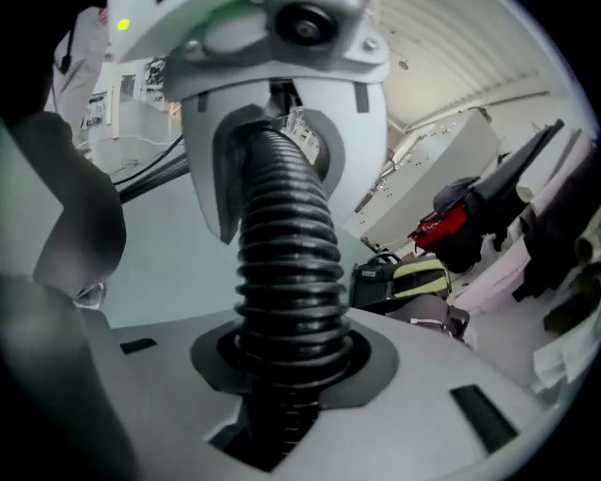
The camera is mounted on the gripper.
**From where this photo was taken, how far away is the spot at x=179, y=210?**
Its depth is about 51.6 centimetres.

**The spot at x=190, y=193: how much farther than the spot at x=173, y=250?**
The gap is 18.9 centimetres.

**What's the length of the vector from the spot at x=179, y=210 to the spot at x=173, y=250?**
The distance is about 20.5 centimetres.

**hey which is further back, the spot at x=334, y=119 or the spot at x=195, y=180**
The spot at x=195, y=180, by depth.

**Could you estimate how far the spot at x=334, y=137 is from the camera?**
The spot at x=334, y=137 sits about 7.3 centimetres away.

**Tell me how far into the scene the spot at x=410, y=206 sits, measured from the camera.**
Looks like 111.6 centimetres.

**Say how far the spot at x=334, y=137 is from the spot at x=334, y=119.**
~1.1 centimetres

